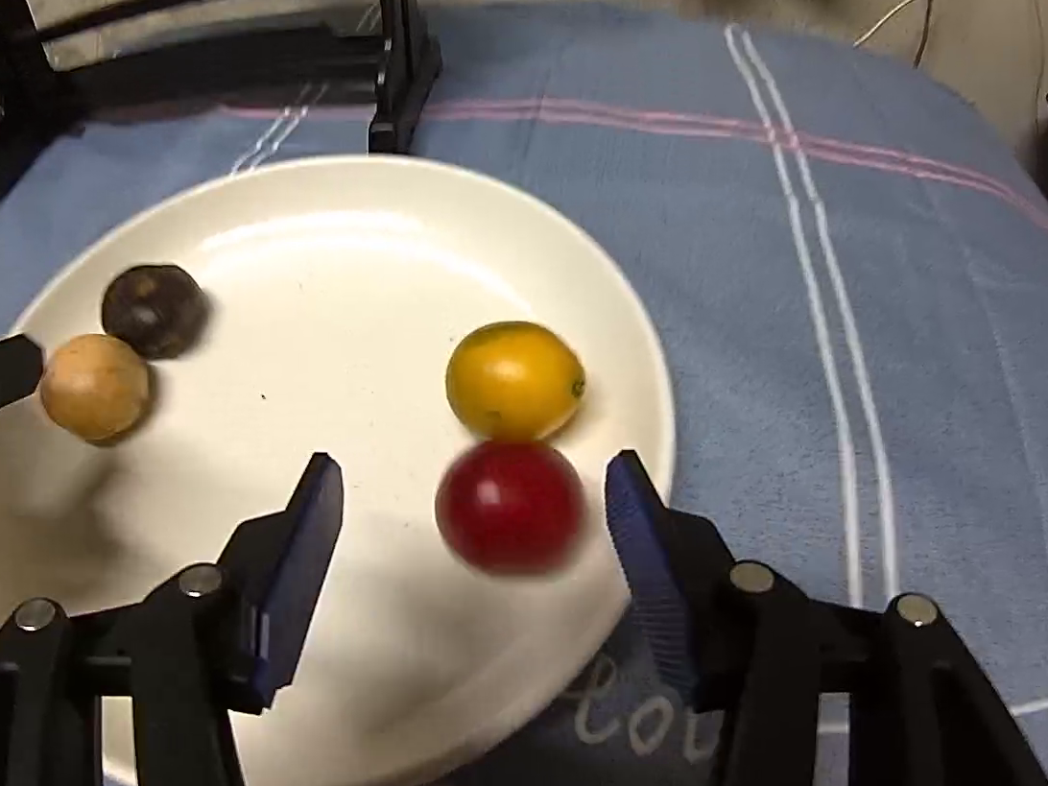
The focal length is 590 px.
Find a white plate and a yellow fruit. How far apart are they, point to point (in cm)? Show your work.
White plate: pixel (332, 208), depth ≈ 25.5 cm
Yellow fruit: pixel (514, 381), depth ≈ 16.5 cm
Difference in the image plane ≈ 10.0 cm
Depth difference = 25.5 − 16.5 = 9.0 cm
Distance = √(difference in the image plane² + depth difference²) = √(10.0² + 9.0²) = 13.5 cm
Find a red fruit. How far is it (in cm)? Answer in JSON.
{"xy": [510, 506], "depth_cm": 13.9}
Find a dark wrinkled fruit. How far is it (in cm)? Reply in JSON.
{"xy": [154, 311], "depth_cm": 20.8}
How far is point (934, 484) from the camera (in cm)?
15.1
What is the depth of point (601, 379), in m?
0.181
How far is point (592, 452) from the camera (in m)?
0.169
